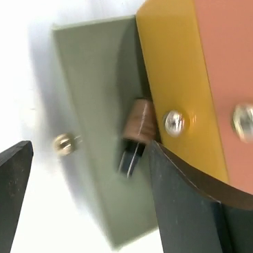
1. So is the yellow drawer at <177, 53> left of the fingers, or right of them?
From what I can see, right.
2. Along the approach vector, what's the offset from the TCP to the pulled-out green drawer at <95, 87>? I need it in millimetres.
Roughly 119mm.
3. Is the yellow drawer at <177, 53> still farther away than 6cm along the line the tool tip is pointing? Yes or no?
yes
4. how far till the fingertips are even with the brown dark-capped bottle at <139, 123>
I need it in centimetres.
The brown dark-capped bottle at <139, 123>: 8.9cm.
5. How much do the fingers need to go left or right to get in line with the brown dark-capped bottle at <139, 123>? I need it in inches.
Looks like 1.7in right.
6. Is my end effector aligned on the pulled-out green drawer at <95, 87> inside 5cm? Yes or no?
no
